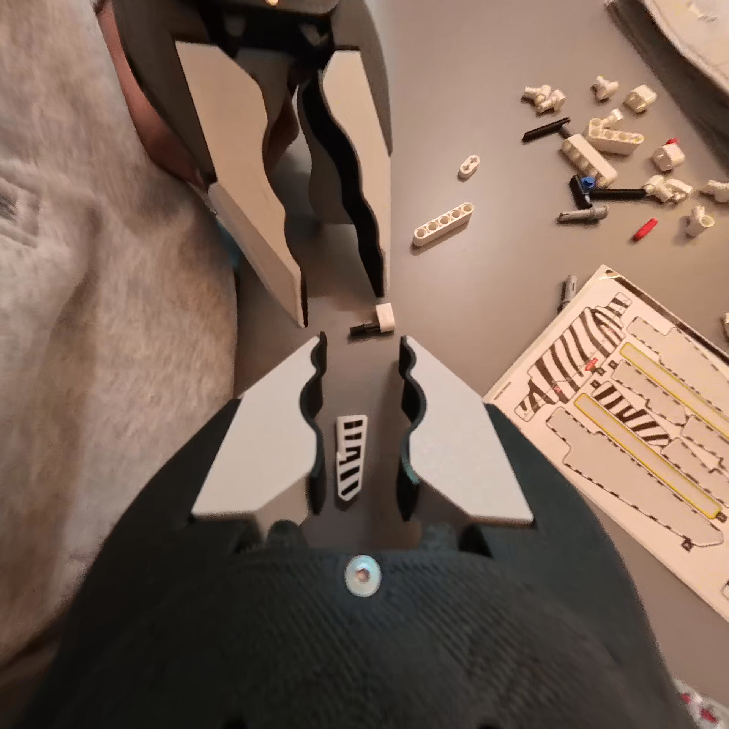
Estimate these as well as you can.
[request] which of the point at (677, 222) and the point at (169, 397) does the camera see from farther away
a) the point at (169, 397) b) the point at (677, 222)
[reply] b
[request] Give the depth of the white five-hole beam seen at (442, 224) relative to the camera.
a) 17.4 centimeters b) 12.4 centimeters
[reply] a
[request] How far away from the viewer does the zebra sticker sheet seen at (631, 414) sit?
a) 14.9 centimeters b) 4.9 centimeters c) 8.6 centimeters
[reply] a
[request] please estimate depth for the point at (292, 208)
a) 40.6 centimeters b) 8.9 centimeters c) 4.2 centimeters d) 19.0 centimeters
[reply] d
[request] Depth to the point at (37, 297), please.
a) 20.1 centimeters b) 9.1 centimeters
[reply] b
[request] Work out how far the point at (234, 27) is from the camera's viewpoint.
a) 3.6 centimeters b) 6.1 centimeters c) 2.1 centimeters d) 10.5 centimeters
[reply] d
[request] Nearer to camera: the point at (164, 161), or the point at (494, 89)?
a) the point at (164, 161) b) the point at (494, 89)
[reply] a
[request] How far is the white five-hole beam seen at (442, 224) away from the zebra sticker sheet seen at (631, 414)?
a) 87.1 centimeters b) 47.0 centimeters c) 25.4 centimeters d) 13.7 centimeters
[reply] d
